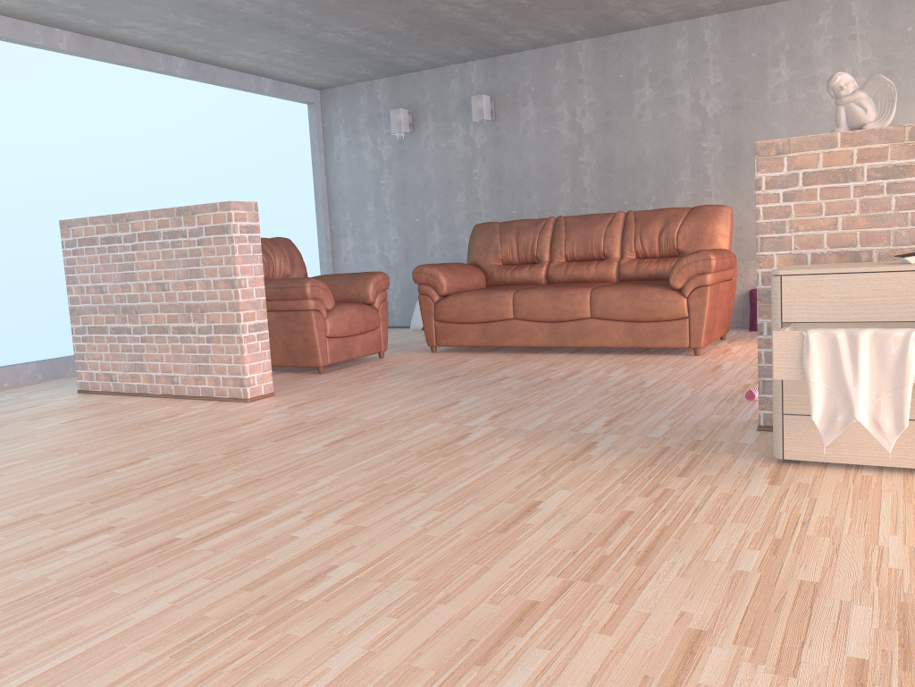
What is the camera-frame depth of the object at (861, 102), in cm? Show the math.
Edges: (827, 91), (896, 91)
Real span across the view: about 23.9 cm
Span in the image = 896 - 827 = 69 px
Focal length: about 790 px
Distance = focal length * real span / span in the image = 790 * 23.9 / 69 = 273.6 cm
